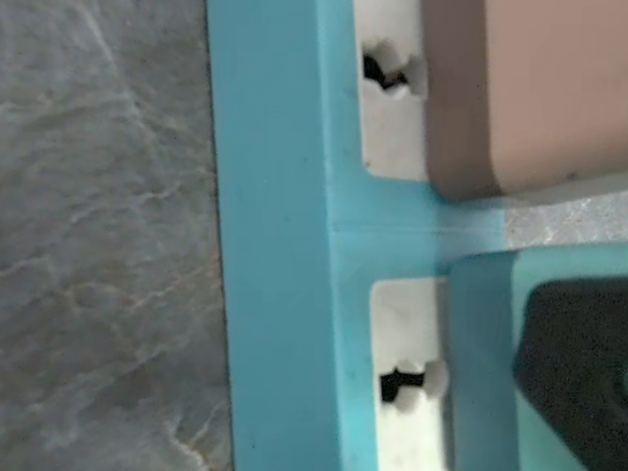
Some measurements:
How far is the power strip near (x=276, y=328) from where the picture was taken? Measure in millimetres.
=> The power strip near (x=276, y=328) sits 95 millimetres from the camera.
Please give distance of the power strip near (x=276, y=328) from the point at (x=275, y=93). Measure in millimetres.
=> Straight-line distance, the power strip near (x=276, y=328) to the point at (x=275, y=93): 36 millimetres.
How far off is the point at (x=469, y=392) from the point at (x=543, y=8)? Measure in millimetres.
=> The distance from the point at (x=543, y=8) to the point at (x=469, y=392) is 57 millimetres.
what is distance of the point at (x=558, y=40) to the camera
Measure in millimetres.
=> Looking through the camera, the point at (x=558, y=40) is about 83 millimetres away.
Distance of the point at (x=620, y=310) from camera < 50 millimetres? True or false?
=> false
